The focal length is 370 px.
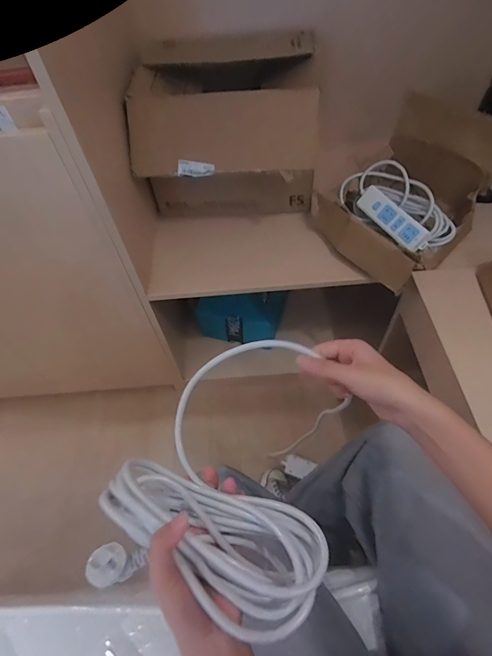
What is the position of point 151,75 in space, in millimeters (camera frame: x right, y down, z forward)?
(-204, -546, 800)

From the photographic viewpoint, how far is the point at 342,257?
837 millimetres

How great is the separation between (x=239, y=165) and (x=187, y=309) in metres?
0.460

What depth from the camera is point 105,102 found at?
2.907ft

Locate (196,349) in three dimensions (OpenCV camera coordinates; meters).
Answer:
(-0.158, 0.068, 1.169)

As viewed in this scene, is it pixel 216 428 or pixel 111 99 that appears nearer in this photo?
pixel 111 99

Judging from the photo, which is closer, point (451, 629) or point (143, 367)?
point (451, 629)

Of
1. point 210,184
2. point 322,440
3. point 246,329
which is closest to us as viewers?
point 210,184

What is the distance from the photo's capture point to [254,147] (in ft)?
2.608

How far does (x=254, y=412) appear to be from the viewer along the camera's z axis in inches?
42.43

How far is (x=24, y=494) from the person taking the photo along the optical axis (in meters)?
1.037

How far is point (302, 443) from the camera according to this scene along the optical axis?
101.9cm

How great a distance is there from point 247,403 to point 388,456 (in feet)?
1.929

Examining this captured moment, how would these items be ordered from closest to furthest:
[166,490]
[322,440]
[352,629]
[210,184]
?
[166,490] → [352,629] → [210,184] → [322,440]

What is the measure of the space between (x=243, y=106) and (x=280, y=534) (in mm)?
769

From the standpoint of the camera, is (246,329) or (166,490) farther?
(246,329)

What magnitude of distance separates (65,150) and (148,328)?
1.513ft

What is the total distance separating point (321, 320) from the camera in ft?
4.032

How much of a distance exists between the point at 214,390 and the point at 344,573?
2.100 feet

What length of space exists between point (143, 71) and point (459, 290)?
0.810m

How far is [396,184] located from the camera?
0.824 metres

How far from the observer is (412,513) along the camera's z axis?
48.5cm

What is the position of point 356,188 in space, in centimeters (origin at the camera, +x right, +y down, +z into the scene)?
(24.4, -30.9, 81.8)
